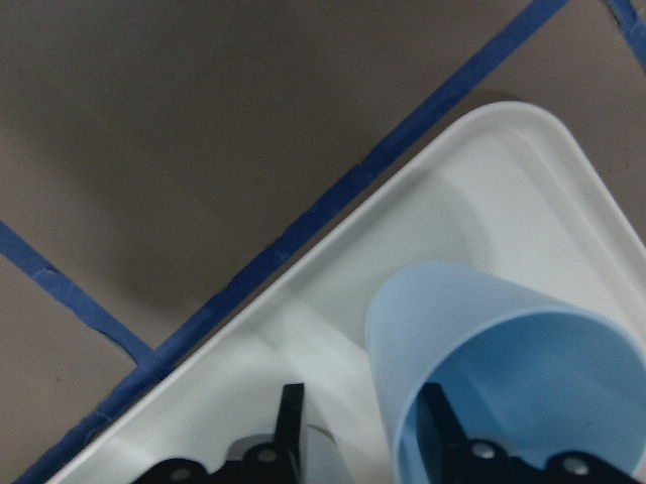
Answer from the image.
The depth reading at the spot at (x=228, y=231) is 7.4 inches.
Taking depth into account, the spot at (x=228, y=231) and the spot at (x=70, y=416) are 4.1 inches apart.
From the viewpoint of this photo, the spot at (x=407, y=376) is 5.0 inches away.
